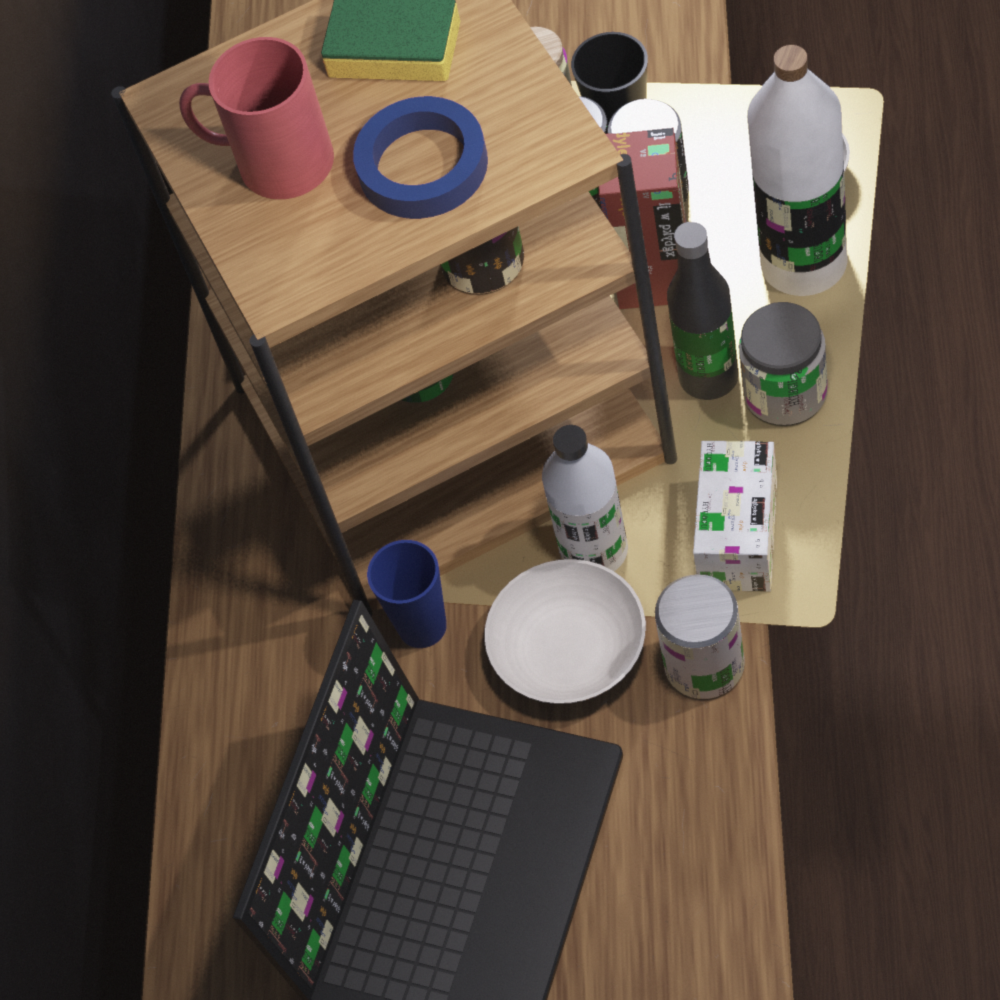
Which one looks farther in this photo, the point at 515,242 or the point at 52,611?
the point at 52,611

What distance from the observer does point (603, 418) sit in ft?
8.105

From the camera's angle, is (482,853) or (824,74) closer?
(482,853)

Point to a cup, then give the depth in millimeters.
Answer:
(611, 70), 2637 millimeters

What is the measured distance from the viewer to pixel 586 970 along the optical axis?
2204mm

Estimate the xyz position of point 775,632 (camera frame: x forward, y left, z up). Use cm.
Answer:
(317.4, -34.5, -16.6)

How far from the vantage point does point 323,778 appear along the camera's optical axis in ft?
7.136

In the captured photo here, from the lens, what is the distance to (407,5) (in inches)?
84.11

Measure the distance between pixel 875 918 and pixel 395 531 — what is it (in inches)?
34.78

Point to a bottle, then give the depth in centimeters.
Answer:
[701, 318], 236.6 centimeters

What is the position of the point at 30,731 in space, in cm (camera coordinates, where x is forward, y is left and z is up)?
(228.7, 42.4, -20.9)

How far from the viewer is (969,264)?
3.415 meters

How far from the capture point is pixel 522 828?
89.30 inches

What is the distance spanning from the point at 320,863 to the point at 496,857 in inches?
6.52

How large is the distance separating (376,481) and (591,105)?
19.88 inches

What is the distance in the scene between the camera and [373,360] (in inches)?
85.72

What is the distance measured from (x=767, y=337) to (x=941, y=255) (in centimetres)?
110.9

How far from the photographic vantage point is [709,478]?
2356mm

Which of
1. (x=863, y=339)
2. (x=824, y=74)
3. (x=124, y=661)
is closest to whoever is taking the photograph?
(x=124, y=661)
